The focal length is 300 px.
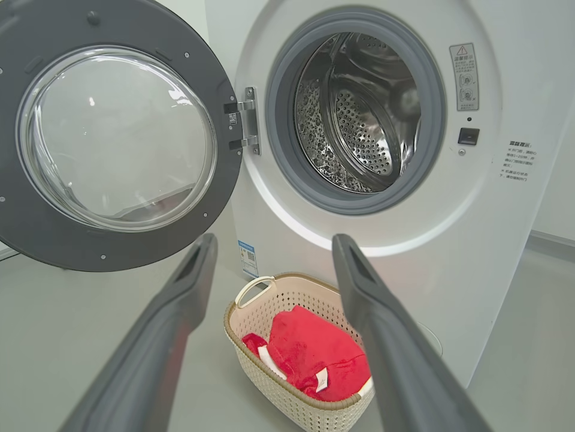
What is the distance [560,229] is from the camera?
2.886 feet

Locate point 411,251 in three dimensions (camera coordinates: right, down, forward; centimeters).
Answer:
(20.3, 5.8, 50.1)

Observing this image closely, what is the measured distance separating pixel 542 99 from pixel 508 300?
629mm

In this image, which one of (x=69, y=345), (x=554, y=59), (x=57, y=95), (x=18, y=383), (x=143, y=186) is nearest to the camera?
(x=554, y=59)

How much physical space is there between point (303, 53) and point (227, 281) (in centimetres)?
63.9

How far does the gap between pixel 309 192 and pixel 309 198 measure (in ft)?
0.037

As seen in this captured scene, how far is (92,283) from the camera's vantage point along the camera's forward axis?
876mm

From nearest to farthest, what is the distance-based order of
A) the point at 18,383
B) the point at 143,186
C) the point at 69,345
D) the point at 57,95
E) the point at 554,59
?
the point at 554,59 < the point at 57,95 < the point at 143,186 < the point at 18,383 < the point at 69,345

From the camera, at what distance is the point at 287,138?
0.649m

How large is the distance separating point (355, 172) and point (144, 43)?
0.611 m

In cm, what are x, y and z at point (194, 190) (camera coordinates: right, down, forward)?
(-17.9, -5.0, 55.5)

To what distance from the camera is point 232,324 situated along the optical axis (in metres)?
0.556

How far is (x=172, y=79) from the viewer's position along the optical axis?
47.4cm

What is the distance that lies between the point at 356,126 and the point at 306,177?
0.277m

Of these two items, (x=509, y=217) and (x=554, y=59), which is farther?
(x=509, y=217)

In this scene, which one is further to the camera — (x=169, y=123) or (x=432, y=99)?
(x=169, y=123)

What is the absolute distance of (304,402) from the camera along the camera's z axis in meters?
0.432

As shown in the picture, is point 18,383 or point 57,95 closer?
point 57,95

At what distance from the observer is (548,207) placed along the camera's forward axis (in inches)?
34.62

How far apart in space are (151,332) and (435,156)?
1.554 feet

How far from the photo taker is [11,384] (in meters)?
0.546

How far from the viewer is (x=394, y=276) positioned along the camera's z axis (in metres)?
0.539

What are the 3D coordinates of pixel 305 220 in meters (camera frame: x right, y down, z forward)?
(0.038, 0.009, 0.646)
